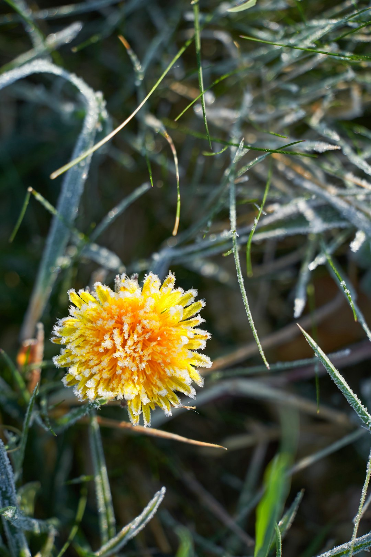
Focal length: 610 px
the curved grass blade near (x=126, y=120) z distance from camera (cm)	13.2
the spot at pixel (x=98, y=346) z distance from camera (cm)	11.9
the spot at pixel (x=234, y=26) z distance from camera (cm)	18.9
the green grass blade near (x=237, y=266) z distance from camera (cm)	12.8
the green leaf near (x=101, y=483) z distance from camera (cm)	14.1
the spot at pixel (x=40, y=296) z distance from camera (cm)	16.5
